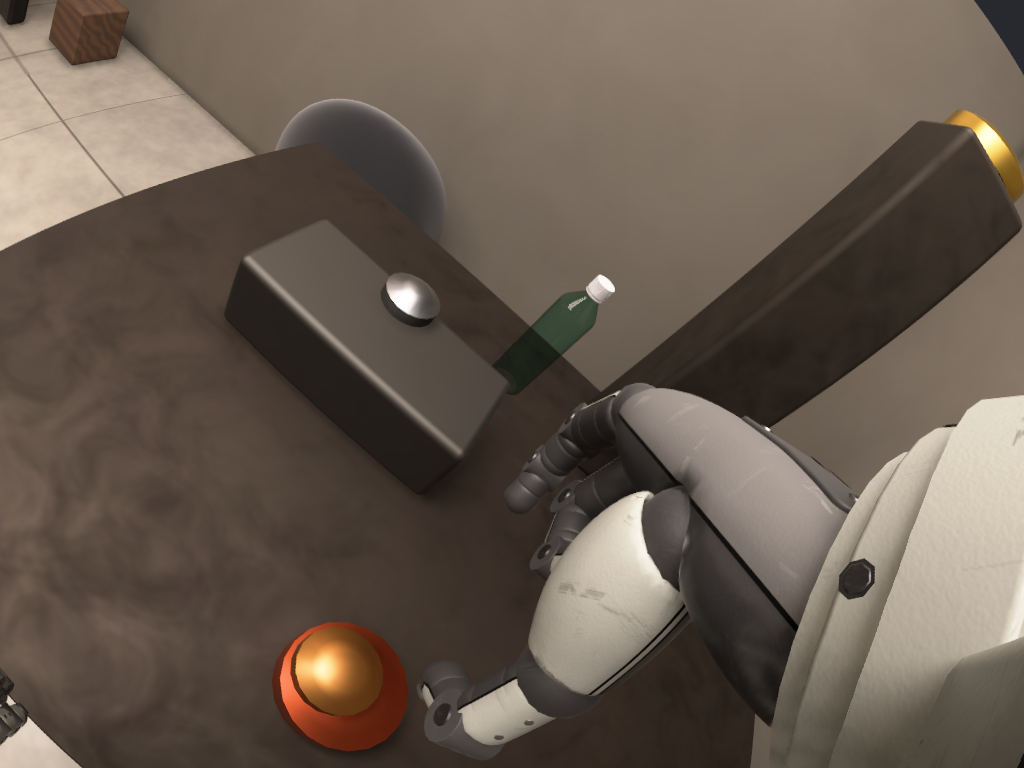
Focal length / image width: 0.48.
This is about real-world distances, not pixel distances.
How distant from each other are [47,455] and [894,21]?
5.209 ft

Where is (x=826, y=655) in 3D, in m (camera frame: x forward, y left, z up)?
(0.034, -0.029, -0.025)

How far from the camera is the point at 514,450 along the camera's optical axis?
541 mm

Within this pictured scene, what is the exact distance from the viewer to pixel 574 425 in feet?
0.487

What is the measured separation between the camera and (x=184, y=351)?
1.160ft

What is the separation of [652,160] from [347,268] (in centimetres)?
95.4

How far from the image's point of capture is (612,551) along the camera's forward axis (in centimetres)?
7.4

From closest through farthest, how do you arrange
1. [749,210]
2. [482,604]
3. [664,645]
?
[664,645] < [482,604] < [749,210]

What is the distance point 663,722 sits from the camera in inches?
16.91

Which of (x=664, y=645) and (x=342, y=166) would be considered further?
(x=342, y=166)

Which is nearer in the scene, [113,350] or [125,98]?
[113,350]

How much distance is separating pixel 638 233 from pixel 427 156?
1.864 feet

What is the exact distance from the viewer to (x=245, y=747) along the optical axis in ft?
0.725

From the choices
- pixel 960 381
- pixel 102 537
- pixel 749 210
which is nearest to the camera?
pixel 102 537

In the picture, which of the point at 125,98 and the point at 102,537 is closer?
the point at 102,537

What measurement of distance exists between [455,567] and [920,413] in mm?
839

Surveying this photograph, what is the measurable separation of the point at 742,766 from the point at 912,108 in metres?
1.374

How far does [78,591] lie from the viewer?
207 millimetres

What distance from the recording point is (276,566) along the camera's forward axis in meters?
0.312

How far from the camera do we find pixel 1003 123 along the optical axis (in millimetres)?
674

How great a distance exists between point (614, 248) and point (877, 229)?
3.100 feet

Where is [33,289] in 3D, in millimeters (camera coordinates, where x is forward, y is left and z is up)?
(273, 404, 80)

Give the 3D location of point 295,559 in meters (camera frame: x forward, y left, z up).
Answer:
(0.325, 0.159, -0.129)
